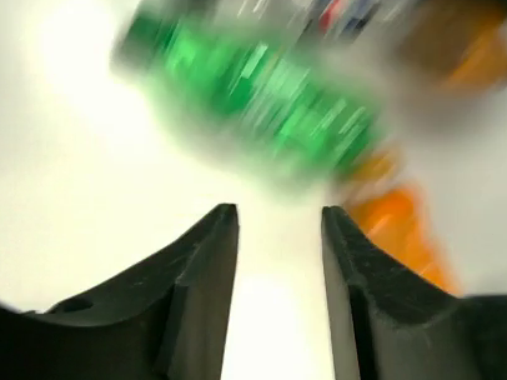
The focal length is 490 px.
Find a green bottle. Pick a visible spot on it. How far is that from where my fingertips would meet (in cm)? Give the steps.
Where the fingertips would meet: pixel (277, 214), depth ~ 14.9 cm
Green bottle: pixel (252, 85), depth ~ 27.2 cm
Forward = object depth - fingertip depth = 27.2 - 14.9 = 12.3 cm
Right of the fingertips ~ -1.9 cm
Down from the fingertips ~ -5.8 cm
Distance = sqrt(forward**2 + right**2 + down**2) = sqrt(12.3**2 + (-1.9)**2 + (-5.8)**2) = 13.7 cm
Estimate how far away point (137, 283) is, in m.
0.086
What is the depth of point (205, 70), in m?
0.273
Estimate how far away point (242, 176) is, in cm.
32.8
